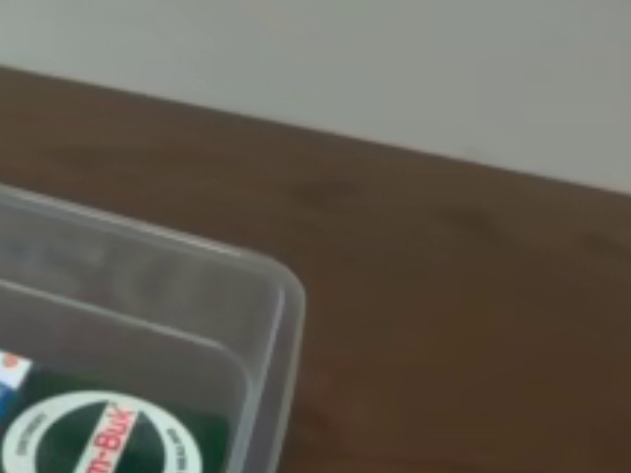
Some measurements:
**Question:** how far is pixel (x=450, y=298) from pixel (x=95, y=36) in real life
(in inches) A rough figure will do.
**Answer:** 11 inches

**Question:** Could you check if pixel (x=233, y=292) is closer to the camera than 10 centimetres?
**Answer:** no

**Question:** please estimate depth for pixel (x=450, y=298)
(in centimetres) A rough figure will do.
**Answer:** 48 centimetres

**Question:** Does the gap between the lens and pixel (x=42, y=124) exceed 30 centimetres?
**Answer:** yes

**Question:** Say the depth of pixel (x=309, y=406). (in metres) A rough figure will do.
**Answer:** 0.39 metres

